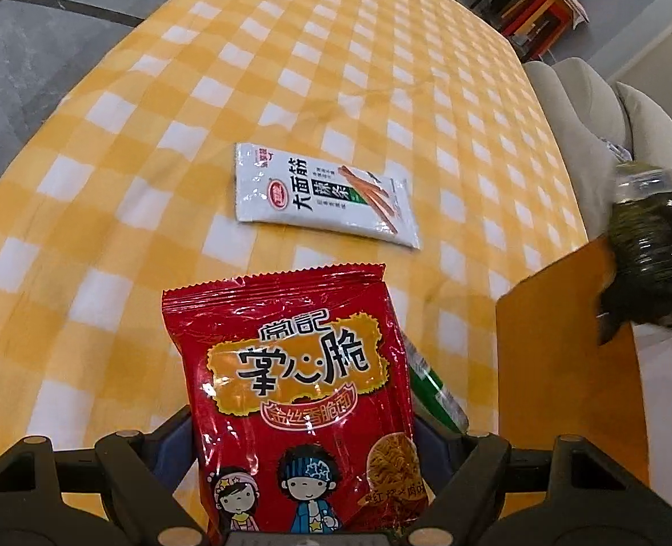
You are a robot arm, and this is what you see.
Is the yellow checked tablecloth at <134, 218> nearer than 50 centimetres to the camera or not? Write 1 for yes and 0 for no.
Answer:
1
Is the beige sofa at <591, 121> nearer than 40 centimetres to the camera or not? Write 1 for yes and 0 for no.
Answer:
0
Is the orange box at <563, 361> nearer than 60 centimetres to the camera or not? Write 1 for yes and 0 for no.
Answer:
1
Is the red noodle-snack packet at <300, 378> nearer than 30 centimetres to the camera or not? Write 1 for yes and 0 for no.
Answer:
1
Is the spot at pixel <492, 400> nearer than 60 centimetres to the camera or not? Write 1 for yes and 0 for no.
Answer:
1
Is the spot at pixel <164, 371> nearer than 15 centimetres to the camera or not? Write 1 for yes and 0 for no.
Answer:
0
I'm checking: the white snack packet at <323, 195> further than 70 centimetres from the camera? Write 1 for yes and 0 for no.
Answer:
0
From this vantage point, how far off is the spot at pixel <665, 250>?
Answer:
15.8 centimetres
